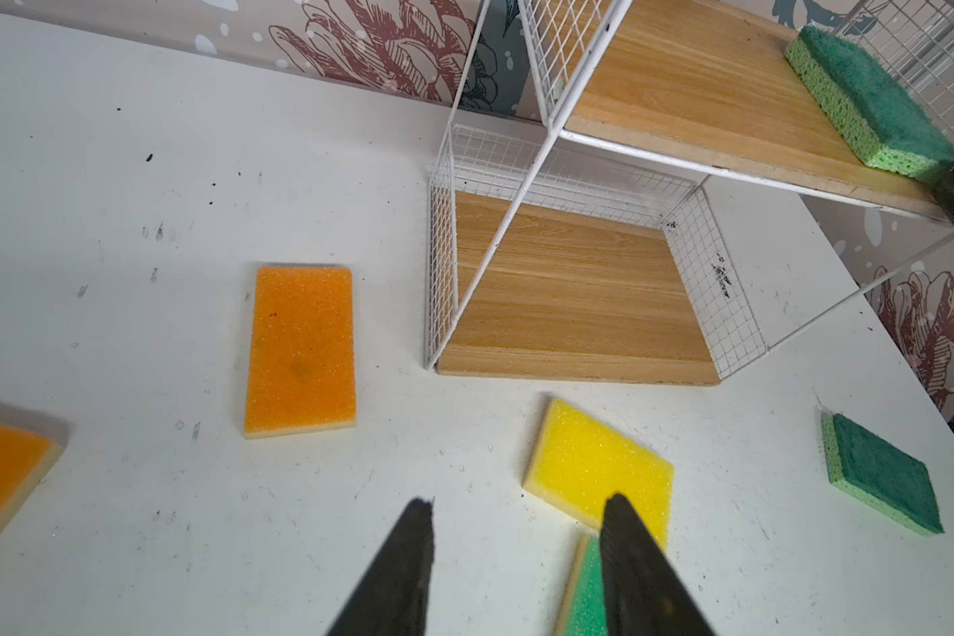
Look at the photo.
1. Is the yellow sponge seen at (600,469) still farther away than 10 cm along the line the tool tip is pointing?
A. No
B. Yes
B
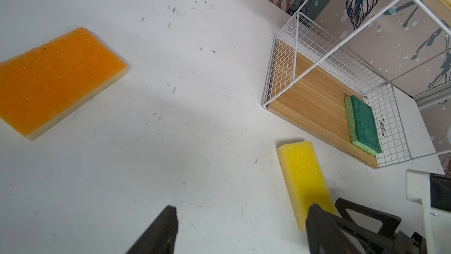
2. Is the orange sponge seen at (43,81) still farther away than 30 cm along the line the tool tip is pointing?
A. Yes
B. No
B
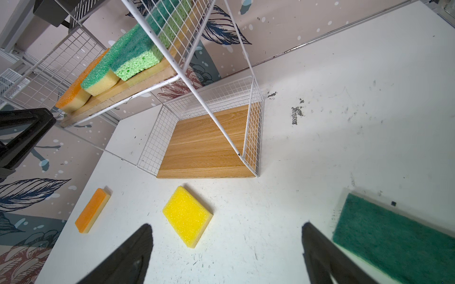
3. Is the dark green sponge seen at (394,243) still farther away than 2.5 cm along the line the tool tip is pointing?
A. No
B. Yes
B
